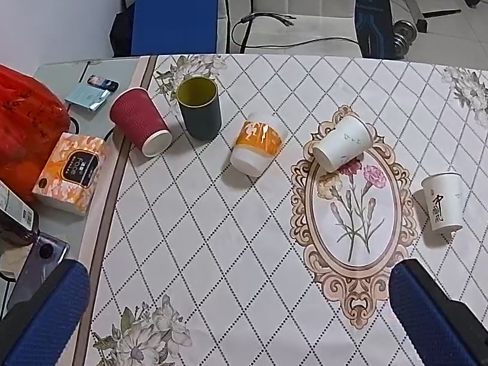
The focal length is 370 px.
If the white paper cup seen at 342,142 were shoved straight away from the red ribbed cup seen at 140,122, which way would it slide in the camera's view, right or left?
right

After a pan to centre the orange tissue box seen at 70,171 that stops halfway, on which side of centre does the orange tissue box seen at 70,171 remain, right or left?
left

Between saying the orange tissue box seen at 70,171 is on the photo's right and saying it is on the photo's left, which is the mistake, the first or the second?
the first

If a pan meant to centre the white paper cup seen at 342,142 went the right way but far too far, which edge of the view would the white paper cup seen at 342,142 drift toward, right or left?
left

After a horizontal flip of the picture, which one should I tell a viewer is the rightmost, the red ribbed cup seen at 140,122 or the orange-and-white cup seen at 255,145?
the red ribbed cup

